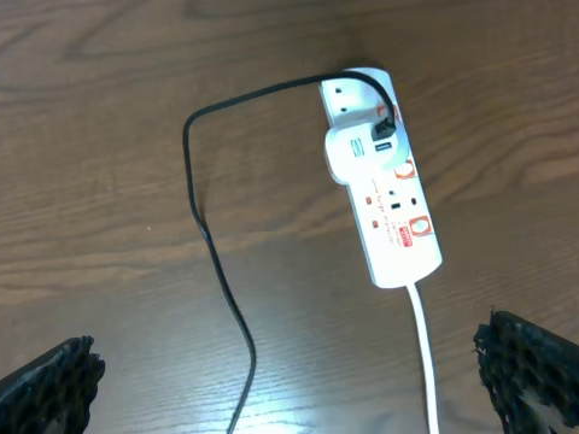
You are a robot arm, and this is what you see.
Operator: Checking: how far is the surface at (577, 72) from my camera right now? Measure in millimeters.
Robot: around 390 mm
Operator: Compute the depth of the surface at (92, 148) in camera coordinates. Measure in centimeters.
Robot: around 39.3 cm
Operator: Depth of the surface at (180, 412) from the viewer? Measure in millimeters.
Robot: around 377 mm
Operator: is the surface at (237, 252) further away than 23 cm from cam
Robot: yes
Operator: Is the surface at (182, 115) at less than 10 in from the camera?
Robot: no
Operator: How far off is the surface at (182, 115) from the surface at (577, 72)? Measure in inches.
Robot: around 15.4 in
